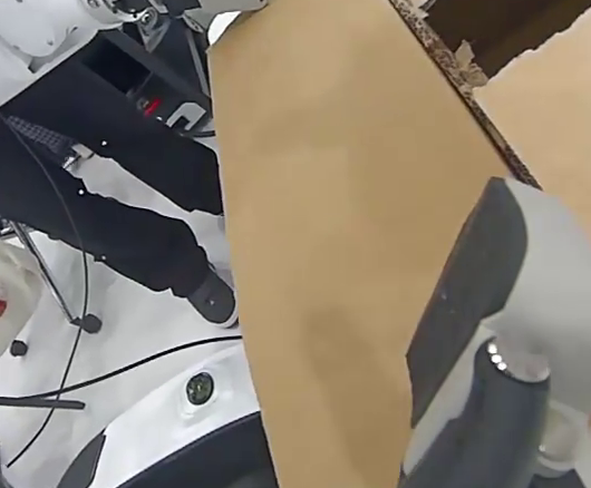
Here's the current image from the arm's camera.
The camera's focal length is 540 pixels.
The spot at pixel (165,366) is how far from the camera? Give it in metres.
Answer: 1.38 metres
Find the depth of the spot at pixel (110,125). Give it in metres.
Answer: 1.05 metres
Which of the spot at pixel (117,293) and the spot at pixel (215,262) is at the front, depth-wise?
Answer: The spot at pixel (215,262)
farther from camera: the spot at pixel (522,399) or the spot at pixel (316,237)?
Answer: The spot at pixel (316,237)
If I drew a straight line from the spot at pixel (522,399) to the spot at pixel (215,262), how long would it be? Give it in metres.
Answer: 1.32 metres
